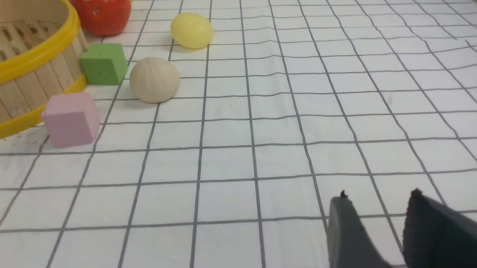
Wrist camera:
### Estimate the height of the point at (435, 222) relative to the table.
5.2 inches

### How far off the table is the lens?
8.5 inches

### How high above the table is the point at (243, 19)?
0.0 inches

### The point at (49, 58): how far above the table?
2.1 inches

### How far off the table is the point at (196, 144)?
0.0 inches

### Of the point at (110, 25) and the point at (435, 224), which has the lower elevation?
The point at (110, 25)

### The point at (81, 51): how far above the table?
1.5 inches

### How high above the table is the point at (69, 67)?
1.3 inches

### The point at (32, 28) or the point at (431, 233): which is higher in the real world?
The point at (431, 233)

